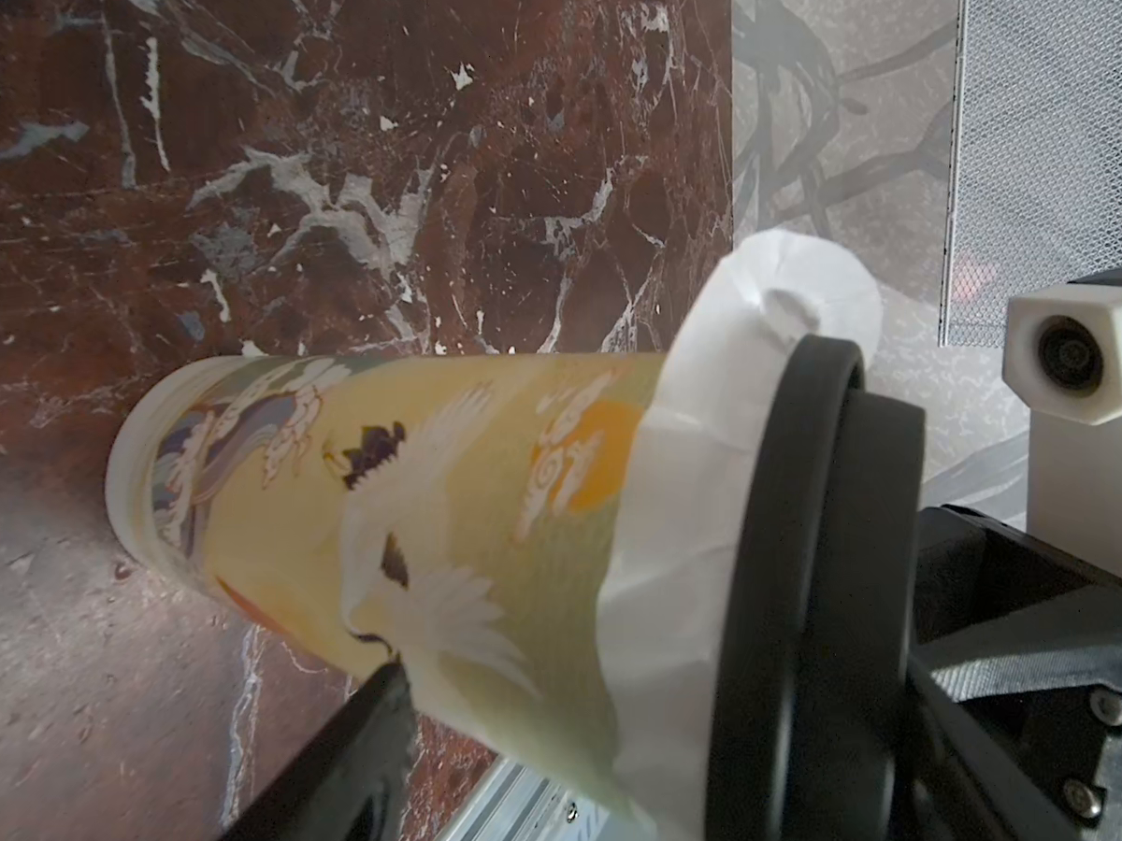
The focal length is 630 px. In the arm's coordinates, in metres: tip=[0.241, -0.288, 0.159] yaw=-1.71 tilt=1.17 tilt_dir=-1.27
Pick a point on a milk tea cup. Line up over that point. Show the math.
Milk tea cup: pixel (475, 515)
Spot straight below the gripper: (219, 571)
Offset right in the picture ≈ -0.006 m, after correcting for the viewing angle (in raw pixels, the point is right of the landing spot)
Offset up in the picture ≈ 0.024 m
Picture right, in the arm's axes = (cos(yaw), sin(yaw)) = (cos(-1.71), sin(-1.71)) = (-0.139, -0.990)
Picture up, in the arm's axes = (-sin(yaw), cos(yaw)) = (0.990, -0.139)
Move = offset right × picture right + offset up × picture up = -0.006 × (-0.139, -0.990) + 0.024 × (0.990, -0.139) = (0.025, 0.003) m
Target = tip + move = (0.241, -0.288) + (0.025, 0.003) = (0.266, -0.285) m
Distance to move = √(0.025² + 0.003²) = 0.025 m
Lined up already (within 0.02 m)? 0.025 ≥ 0.02, so no
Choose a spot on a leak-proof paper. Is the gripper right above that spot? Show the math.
Leak-proof paper: pixel (670, 553)
Spot straight below the gripper: (219, 571)
Offset right in the picture ≈ -0.011 m, after correcting for the viewing angle (in raw pixels, the point is right of the landing spot)
Offset up in the picture ≈ 0.026 m
Picture right, in the arm's axes = (cos(yaw), sin(yaw)) = (cos(-1.71), sin(-1.71)) = (-0.139, -0.990)
Picture up, in the arm's axes = (-sin(yaw), cos(yaw)) = (0.990, -0.139)
Move = offset right × picture right + offset up × picture up = -0.011 × (-0.139, -0.990) + 0.026 × (0.990, -0.139) = (0.027, 0.007) m
Target = tip + move = (0.241, -0.288) + (0.027, 0.007) = (0.268, -0.281) m
Distance to move = √(0.027² + 0.007²) = 0.028 m
Lined up (within 0.02 m)? 0.028 ≥ 0.02, so no
